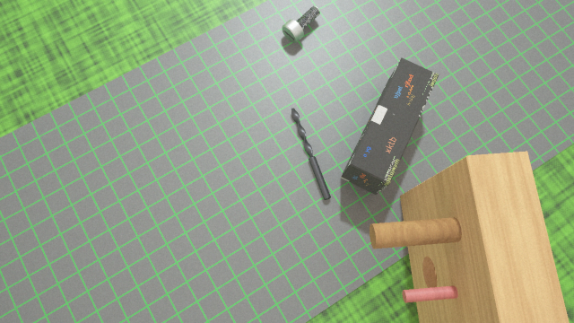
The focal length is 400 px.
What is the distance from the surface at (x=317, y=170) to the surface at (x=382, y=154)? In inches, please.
~1.8 inches
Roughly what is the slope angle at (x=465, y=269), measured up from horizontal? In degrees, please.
~90°
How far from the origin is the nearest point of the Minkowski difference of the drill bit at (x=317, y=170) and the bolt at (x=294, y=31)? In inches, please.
~2.0 inches
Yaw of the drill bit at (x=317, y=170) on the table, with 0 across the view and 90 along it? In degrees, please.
~70°
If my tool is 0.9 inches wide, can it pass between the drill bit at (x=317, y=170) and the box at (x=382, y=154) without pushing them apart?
no
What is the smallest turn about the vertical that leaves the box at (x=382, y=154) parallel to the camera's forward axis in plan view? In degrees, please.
~22°
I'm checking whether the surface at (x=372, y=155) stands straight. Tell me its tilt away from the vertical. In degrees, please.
~90°
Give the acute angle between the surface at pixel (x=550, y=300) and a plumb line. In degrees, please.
~90°
